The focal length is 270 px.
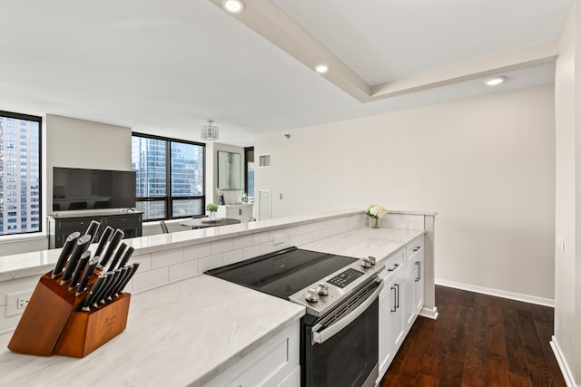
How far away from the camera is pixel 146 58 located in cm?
252

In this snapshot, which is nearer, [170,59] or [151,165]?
[170,59]

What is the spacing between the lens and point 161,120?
4.72 metres

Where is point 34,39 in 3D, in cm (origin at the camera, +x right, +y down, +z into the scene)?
(-206, -124, 219)

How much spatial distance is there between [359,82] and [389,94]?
16.8 inches

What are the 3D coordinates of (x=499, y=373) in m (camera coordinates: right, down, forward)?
(1.53, 1.32, 1.99)

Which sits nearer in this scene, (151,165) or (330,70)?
(330,70)

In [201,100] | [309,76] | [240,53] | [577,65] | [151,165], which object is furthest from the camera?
[151,165]

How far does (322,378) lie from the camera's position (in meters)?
1.10

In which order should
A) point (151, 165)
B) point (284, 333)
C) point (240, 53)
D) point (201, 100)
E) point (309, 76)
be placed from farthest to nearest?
1. point (151, 165)
2. point (201, 100)
3. point (309, 76)
4. point (240, 53)
5. point (284, 333)

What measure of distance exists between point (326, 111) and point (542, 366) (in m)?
3.70

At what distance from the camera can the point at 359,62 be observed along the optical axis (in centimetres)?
273

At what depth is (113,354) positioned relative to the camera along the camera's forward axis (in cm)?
76

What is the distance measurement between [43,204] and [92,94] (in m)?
2.31

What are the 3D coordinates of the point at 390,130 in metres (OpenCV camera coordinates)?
(1.58, -0.99, 4.29)

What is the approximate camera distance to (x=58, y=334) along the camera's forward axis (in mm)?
745

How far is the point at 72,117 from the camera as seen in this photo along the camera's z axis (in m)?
4.53

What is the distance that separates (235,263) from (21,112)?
496 cm

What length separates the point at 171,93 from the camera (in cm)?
344

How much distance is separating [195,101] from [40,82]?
65.4 inches

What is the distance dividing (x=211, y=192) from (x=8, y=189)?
3.63 meters

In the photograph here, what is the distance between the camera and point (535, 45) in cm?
236

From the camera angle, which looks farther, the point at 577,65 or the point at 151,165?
the point at 151,165
